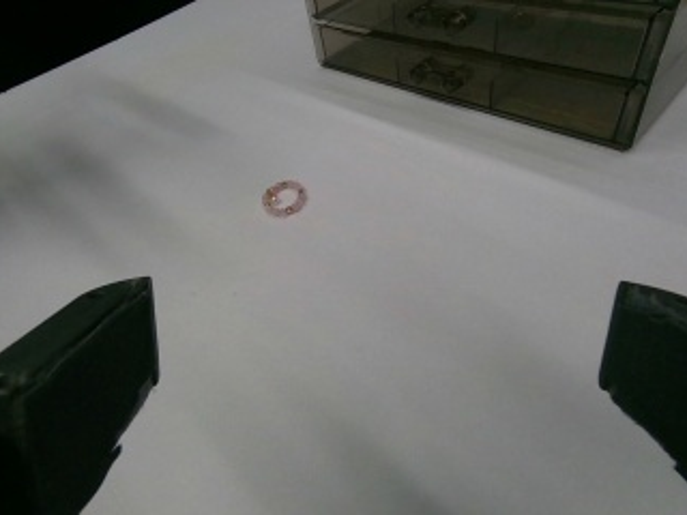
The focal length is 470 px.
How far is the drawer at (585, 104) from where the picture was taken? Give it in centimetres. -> 23.9
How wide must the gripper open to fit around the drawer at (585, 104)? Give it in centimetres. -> 3.1
